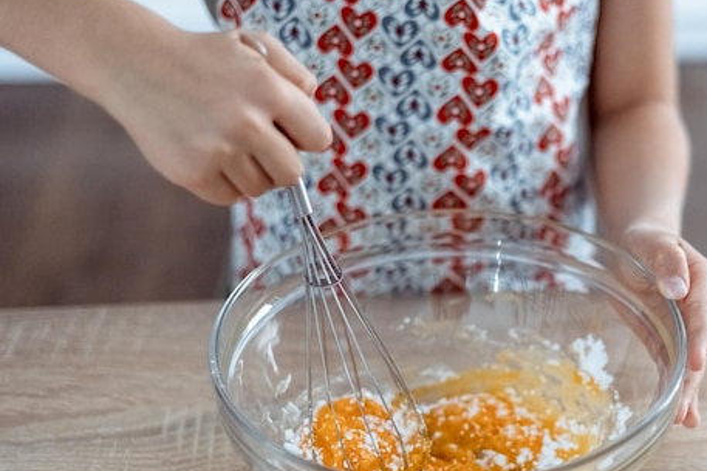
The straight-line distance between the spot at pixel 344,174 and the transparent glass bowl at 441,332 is 13.8 centimeters.
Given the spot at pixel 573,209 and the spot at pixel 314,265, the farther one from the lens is the spot at pixel 573,209.
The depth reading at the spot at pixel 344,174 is 104.3 centimeters.
